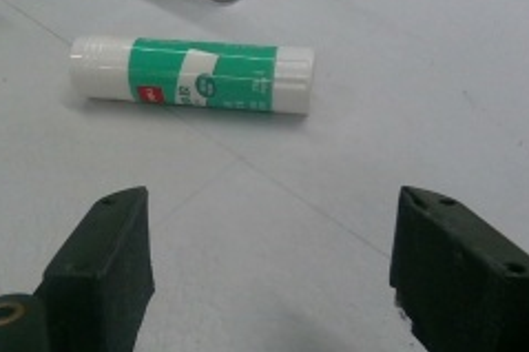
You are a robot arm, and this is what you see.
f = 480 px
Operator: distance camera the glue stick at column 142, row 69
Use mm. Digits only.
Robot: 186
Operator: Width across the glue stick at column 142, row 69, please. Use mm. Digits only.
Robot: 24
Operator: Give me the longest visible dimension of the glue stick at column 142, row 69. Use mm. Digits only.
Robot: 95
